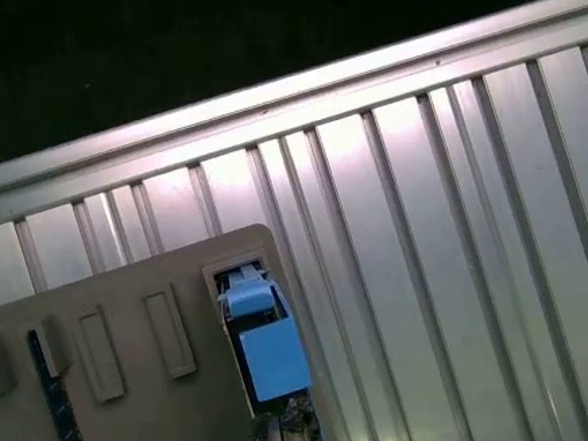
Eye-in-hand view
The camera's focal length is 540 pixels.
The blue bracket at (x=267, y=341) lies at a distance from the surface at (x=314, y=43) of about 105.3 centimetres.
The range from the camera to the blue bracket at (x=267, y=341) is 19.4 centimetres.
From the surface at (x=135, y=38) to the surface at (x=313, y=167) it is 90.7 centimetres.
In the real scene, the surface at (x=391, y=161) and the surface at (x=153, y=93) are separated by 86.7 centimetres, point to point.
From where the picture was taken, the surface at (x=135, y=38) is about 111.1 centimetres away.
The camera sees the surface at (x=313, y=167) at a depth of 35.5 centimetres.
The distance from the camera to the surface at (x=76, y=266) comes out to 33.4 centimetres.
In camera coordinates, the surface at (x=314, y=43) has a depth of 115.6 centimetres.
